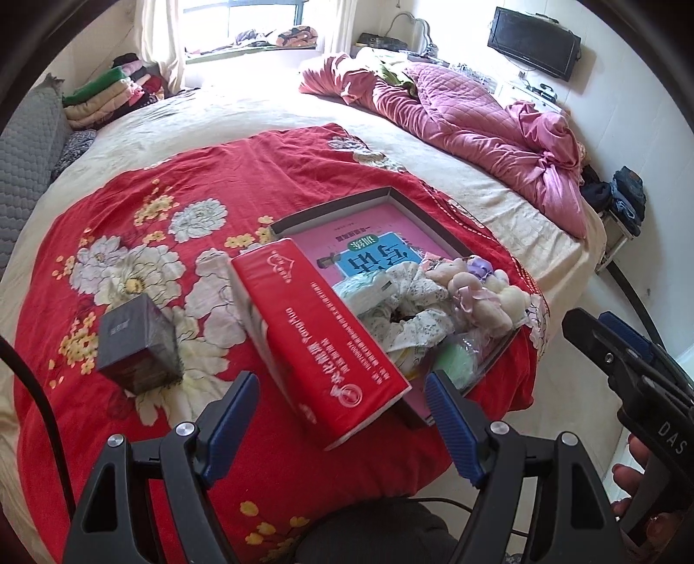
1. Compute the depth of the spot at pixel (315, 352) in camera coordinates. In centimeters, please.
18.7 centimeters
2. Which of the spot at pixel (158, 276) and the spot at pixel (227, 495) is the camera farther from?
The spot at pixel (158, 276)
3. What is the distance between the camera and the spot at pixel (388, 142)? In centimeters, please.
62.7 centimeters
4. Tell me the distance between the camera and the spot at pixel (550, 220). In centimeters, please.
53.6 centimeters
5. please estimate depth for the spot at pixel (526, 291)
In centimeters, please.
35.3 centimeters
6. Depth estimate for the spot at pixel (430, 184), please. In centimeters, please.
50.7 centimeters
